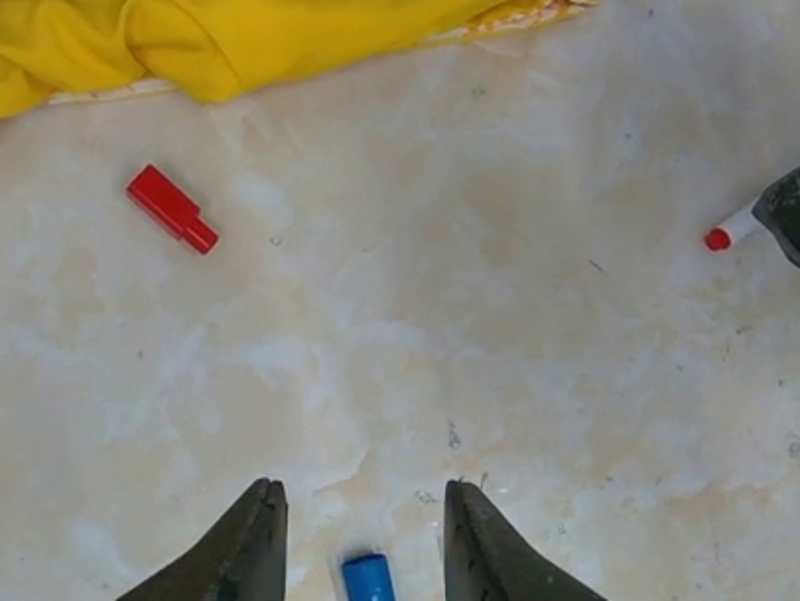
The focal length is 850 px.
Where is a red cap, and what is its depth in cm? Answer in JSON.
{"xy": [156, 196], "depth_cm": 28.9}
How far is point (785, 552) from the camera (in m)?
0.36
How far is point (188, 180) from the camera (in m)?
0.30
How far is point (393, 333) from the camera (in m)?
0.32
